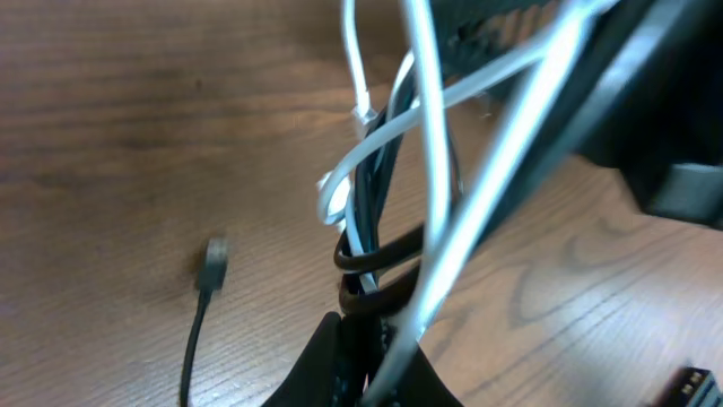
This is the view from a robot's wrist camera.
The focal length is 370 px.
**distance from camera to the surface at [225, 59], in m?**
Somewhere near 0.255 metres.

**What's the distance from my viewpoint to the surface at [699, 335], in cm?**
Close to 45.3 centimetres.

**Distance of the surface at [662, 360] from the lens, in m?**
0.411 metres.

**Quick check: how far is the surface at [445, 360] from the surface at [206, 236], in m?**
My estimate is 0.201 metres.

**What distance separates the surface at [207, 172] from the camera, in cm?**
The camera is 23.6 centimetres from the surface at [207, 172].

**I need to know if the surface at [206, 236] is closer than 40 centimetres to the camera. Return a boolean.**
True

